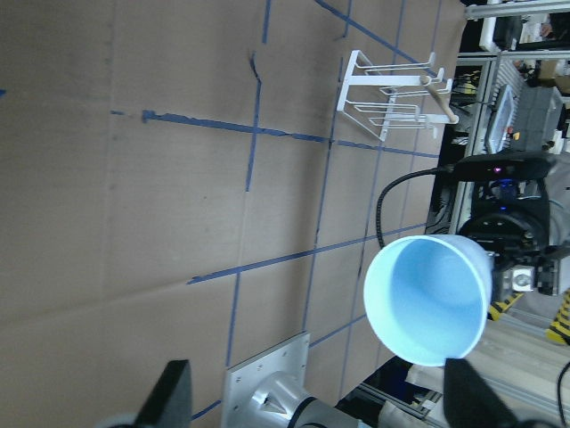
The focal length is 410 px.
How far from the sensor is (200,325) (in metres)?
0.68

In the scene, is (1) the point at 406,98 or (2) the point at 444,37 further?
(2) the point at 444,37

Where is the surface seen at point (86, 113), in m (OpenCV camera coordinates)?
(-0.226, -0.112, 0.460)

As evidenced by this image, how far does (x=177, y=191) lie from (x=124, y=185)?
0.08 meters

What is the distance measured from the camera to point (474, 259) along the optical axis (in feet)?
0.94

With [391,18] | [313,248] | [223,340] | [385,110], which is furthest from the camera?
[385,110]

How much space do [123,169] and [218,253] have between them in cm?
22.1

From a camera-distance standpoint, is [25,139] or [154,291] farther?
[154,291]

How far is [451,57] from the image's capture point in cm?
131.9

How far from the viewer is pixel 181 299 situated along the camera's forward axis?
24.76 inches

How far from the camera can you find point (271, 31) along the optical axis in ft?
2.17

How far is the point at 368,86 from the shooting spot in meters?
0.94

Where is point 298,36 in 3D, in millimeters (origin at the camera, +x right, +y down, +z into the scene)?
(17, -309, 717)

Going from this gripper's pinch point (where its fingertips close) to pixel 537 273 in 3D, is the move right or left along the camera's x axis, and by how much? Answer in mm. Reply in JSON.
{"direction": "right", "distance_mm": 183}

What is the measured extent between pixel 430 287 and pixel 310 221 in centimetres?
52.2

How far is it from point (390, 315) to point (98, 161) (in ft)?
1.21

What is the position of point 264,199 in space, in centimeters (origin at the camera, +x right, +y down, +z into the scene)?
(-4.4, -2.6, 73.5)

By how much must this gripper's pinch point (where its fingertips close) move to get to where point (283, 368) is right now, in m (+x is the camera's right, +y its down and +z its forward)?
(-0.023, 0.279, 0.736)

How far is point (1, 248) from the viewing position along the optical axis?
420 millimetres

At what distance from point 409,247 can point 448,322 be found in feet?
0.22

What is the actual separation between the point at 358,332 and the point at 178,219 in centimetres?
77.5

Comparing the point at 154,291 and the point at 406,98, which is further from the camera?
the point at 406,98

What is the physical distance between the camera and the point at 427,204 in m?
1.44

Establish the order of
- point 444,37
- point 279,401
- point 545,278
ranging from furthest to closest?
1. point 444,37
2. point 279,401
3. point 545,278

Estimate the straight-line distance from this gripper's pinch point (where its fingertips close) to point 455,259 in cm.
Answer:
22.5

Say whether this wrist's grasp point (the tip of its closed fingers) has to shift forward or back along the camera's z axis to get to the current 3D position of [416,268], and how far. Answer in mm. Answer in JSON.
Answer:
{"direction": "forward", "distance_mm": 190}

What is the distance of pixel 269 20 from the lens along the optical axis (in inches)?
25.75
